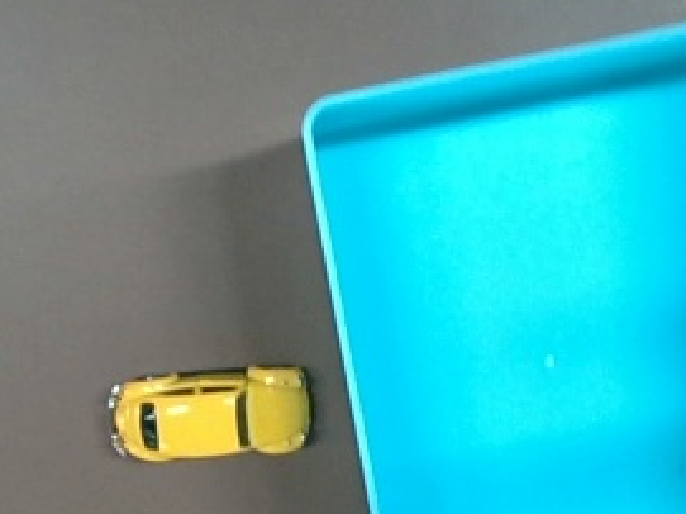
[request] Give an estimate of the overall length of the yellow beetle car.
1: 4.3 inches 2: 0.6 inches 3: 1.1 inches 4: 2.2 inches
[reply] 1
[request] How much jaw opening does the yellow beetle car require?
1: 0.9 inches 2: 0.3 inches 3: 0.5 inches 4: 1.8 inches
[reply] 4
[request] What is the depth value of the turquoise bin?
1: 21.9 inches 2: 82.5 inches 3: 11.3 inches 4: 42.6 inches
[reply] 1
